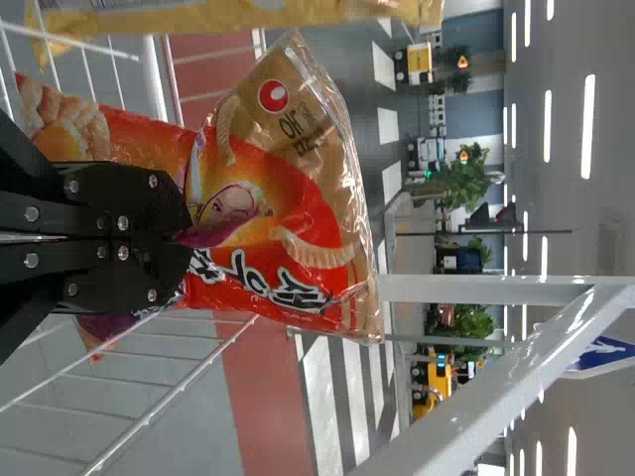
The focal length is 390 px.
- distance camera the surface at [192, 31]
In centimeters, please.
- 22.1 centimeters.
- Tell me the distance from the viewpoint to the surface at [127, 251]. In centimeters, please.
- 13.2 centimeters.
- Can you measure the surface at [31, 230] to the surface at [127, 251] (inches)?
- 1.5 inches.
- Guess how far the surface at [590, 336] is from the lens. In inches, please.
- 7.7 inches.
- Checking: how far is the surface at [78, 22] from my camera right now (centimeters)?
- 22.6 centimeters.
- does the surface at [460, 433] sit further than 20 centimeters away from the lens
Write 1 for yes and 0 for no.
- 0
